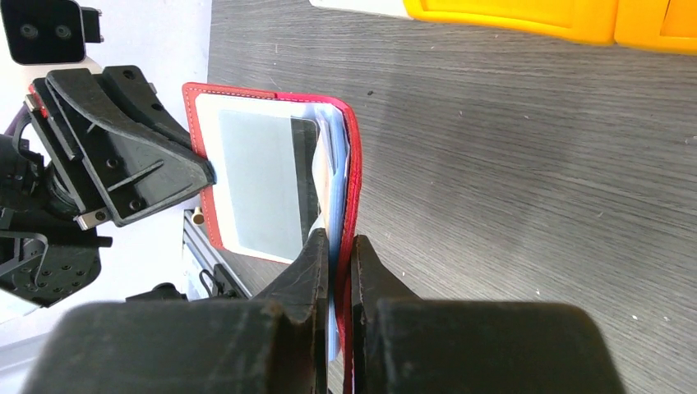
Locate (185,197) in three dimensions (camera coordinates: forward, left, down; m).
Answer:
(0.208, 0.097, 0.000)

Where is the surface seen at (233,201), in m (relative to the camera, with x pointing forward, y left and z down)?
(0.202, 0.066, 0.002)

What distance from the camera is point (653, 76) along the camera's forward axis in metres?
0.161

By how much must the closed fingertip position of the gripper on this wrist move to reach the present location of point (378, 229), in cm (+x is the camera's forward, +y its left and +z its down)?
(15.6, -2.7, 1.0)

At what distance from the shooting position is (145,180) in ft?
0.716

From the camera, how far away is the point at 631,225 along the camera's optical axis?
0.557 ft

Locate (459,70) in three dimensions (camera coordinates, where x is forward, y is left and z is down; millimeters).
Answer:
(238, -73, -86)

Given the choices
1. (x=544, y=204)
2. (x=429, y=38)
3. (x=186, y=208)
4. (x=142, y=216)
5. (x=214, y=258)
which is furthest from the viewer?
(x=186, y=208)

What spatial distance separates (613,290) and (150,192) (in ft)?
0.869

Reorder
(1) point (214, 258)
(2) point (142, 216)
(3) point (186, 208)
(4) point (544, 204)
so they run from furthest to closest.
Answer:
(3) point (186, 208) → (1) point (214, 258) → (2) point (142, 216) → (4) point (544, 204)

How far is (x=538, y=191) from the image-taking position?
0.202m

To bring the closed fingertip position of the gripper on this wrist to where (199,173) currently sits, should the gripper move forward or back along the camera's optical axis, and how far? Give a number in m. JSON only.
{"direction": "forward", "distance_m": 0.047}

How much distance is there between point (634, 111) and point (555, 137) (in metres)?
0.036

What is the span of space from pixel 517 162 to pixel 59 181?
12.19 inches

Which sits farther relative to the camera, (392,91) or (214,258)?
(214,258)

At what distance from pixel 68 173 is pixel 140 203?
48 millimetres

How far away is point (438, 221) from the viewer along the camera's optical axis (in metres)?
0.257

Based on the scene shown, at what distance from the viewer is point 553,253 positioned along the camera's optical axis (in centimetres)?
19.8

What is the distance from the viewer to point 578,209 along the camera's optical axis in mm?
188

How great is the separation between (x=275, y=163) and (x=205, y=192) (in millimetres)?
58

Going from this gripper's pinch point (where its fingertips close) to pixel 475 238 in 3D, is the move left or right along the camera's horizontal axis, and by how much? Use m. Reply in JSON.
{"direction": "right", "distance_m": 0.086}

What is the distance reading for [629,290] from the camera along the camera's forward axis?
172 millimetres

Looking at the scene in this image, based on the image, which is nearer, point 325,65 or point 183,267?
point 325,65

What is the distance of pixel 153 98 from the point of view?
0.780ft

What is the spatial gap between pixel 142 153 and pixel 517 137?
224 mm

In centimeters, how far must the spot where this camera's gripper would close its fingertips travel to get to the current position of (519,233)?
12.2

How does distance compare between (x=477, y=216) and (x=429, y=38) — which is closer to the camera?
(x=477, y=216)
